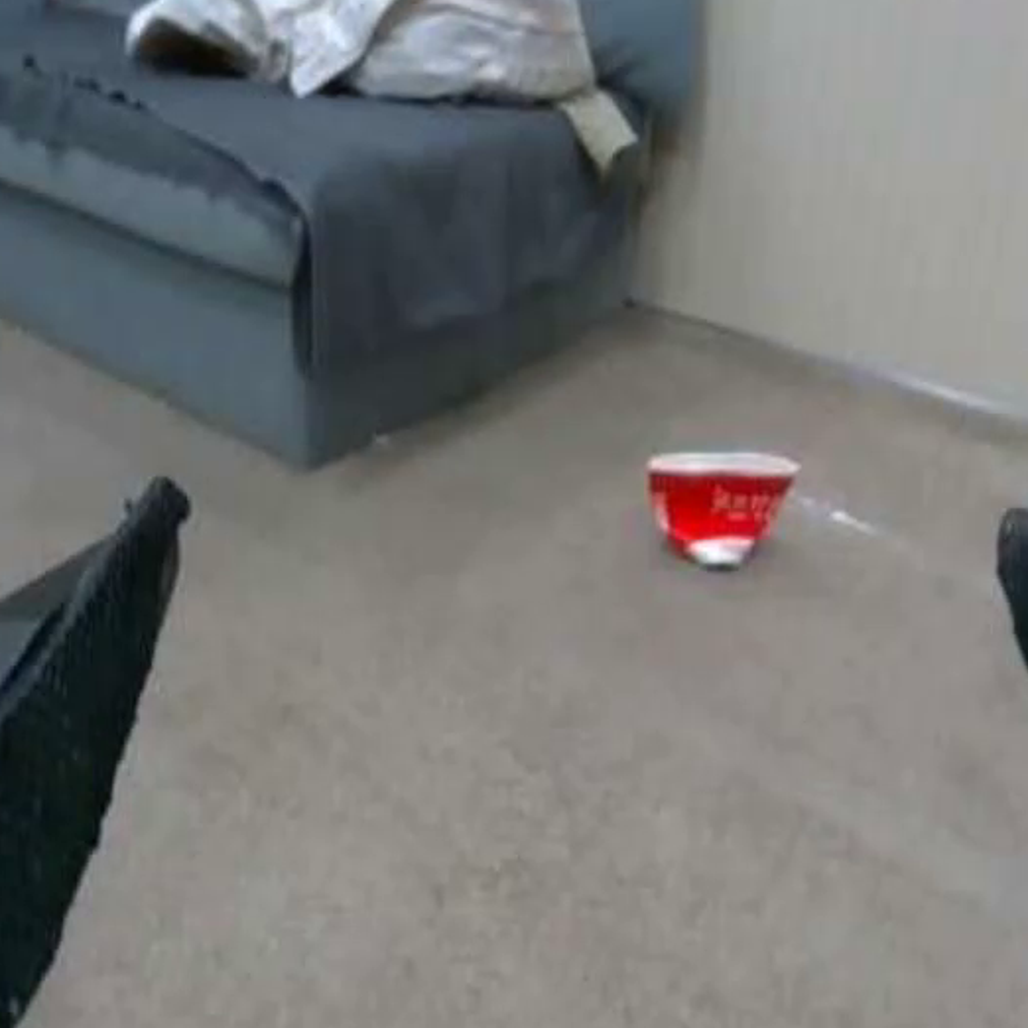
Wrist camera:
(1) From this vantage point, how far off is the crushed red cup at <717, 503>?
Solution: 100.4 centimetres.
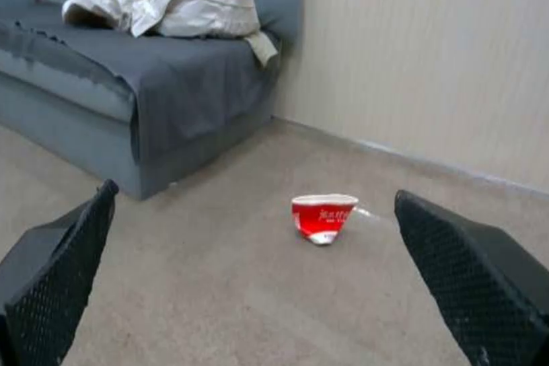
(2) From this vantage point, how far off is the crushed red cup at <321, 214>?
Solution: 76.9 centimetres.
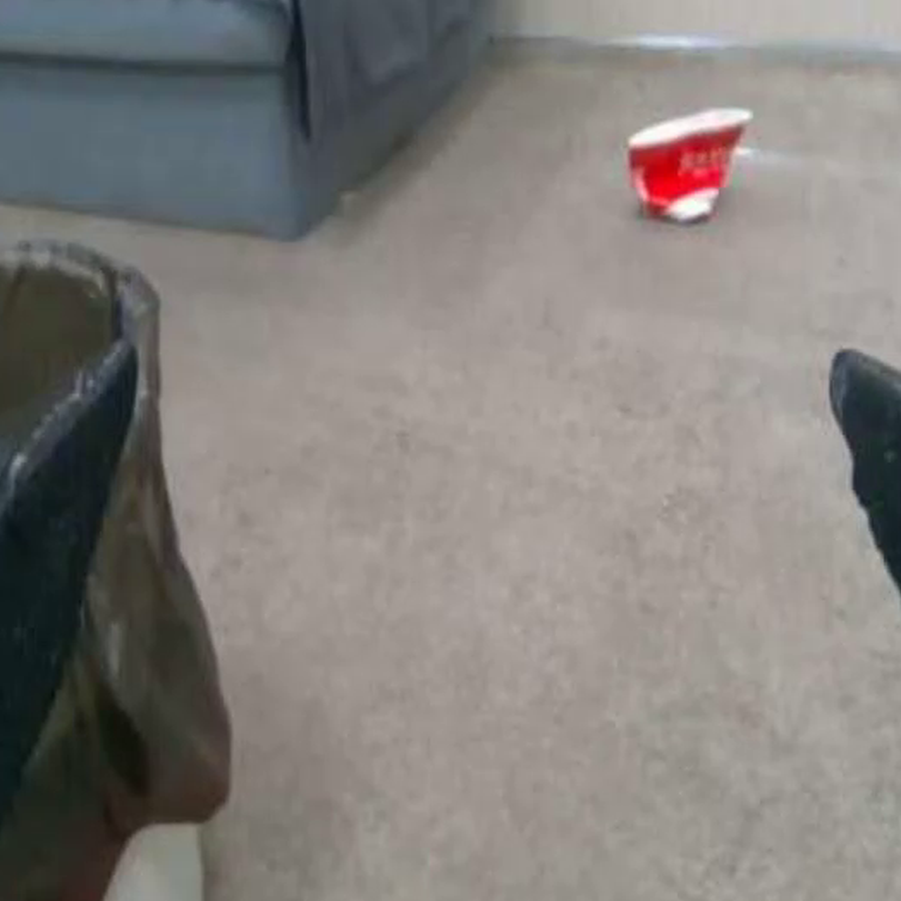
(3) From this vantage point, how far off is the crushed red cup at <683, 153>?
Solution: 97.5 centimetres.
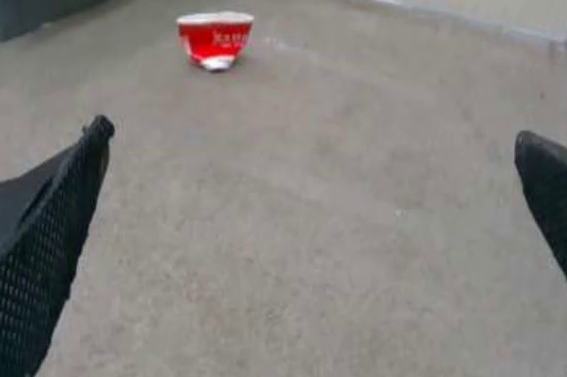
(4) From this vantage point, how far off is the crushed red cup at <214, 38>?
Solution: 99.0 centimetres.
